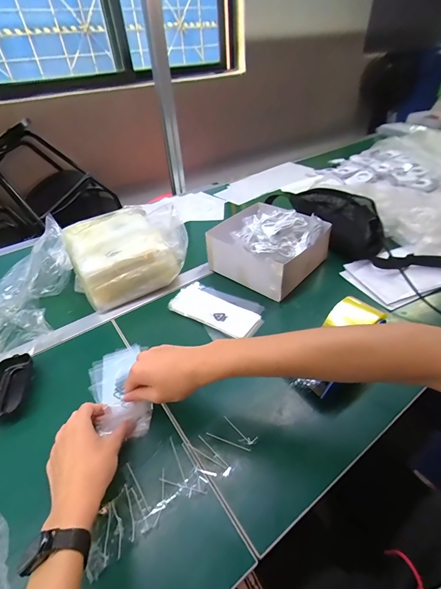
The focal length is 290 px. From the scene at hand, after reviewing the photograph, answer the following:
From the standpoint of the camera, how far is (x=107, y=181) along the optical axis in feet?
6.499

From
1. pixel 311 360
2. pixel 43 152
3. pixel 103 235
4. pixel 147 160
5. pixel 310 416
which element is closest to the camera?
pixel 311 360

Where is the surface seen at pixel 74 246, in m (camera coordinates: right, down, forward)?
(-0.303, -0.099, 0.607)

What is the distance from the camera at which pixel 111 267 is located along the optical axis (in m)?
0.554

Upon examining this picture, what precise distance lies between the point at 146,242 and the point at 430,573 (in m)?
0.698

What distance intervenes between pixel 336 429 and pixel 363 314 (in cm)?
17.1

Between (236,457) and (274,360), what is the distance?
15.6cm

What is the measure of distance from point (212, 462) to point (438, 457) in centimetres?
74.4

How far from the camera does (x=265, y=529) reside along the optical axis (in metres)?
0.328

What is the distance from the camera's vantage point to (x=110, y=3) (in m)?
1.472

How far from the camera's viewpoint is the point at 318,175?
1.138m

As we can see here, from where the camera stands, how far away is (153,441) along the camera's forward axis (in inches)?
15.68

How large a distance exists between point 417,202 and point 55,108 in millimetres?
1771

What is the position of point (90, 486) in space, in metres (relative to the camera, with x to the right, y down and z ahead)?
(-0.135, 0.199, 0.304)

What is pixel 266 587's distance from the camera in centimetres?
39.1

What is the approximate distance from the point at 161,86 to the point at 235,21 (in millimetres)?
1535

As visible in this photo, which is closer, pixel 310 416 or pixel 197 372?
pixel 197 372

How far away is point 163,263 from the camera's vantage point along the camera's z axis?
0.607 meters

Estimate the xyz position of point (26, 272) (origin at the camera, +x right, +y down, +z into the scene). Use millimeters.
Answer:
(-441, -49, 664)

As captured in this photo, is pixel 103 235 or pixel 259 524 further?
pixel 103 235

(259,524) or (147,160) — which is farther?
(147,160)

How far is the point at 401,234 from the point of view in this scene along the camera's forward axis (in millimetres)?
706

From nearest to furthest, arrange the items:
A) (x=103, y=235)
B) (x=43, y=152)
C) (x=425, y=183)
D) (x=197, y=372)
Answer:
(x=197, y=372) < (x=103, y=235) < (x=425, y=183) < (x=43, y=152)
